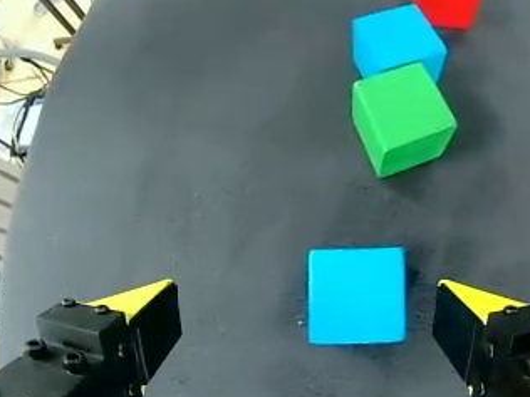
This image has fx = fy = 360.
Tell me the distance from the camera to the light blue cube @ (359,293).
10.0 cm.
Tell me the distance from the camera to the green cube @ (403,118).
12.1 cm.
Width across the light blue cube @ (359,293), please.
2.9 cm.
